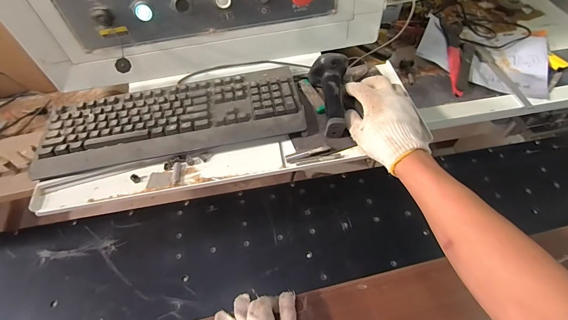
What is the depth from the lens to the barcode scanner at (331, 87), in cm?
52.5
